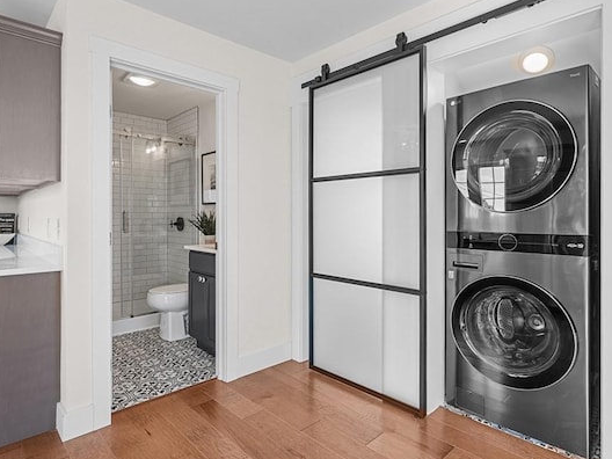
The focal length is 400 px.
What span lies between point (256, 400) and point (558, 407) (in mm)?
1671

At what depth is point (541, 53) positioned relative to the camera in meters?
2.28

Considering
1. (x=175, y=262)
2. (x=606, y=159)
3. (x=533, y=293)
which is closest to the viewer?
(x=606, y=159)

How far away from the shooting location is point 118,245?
415 cm

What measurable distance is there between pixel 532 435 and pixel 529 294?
0.73m

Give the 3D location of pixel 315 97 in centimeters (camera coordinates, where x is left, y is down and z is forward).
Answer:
(-7, -101, 308)

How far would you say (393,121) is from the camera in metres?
2.57

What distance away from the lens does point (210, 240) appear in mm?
3755

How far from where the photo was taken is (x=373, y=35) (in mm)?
2714

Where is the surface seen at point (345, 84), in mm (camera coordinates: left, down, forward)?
(-281, -1037, 2856)

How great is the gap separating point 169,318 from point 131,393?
118cm

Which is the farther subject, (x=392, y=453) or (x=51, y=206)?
(x=51, y=206)

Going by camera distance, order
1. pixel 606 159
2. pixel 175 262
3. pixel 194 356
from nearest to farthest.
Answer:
1. pixel 606 159
2. pixel 194 356
3. pixel 175 262

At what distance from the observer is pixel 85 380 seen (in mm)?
2168

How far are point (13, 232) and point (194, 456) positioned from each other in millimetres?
3323

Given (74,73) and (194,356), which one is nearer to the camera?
(74,73)

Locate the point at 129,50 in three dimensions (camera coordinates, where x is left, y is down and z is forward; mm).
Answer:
(1055, -1068, 2311)

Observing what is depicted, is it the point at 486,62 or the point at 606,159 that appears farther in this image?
the point at 486,62

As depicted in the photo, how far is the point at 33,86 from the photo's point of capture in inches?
82.3

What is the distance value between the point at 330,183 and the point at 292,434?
1.68m

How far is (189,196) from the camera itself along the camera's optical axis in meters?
4.48

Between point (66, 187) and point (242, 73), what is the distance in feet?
5.00

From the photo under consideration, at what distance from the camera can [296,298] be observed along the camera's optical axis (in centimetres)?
333
